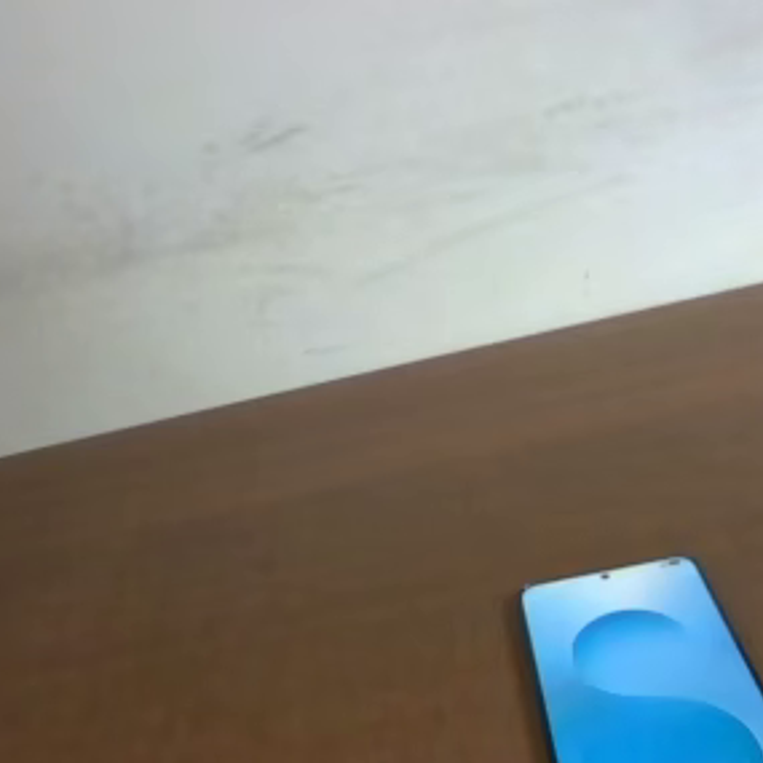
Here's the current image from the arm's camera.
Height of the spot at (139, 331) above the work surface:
0.068 metres
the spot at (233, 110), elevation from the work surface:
0.192 metres
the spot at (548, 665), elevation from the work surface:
0.000 metres
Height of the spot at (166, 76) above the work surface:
0.220 metres
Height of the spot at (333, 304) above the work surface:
0.054 metres
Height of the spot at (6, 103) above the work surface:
0.231 metres
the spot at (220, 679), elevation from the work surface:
0.000 metres
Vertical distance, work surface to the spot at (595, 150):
0.113 metres
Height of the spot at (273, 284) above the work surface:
0.078 metres
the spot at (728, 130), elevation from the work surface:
0.106 metres
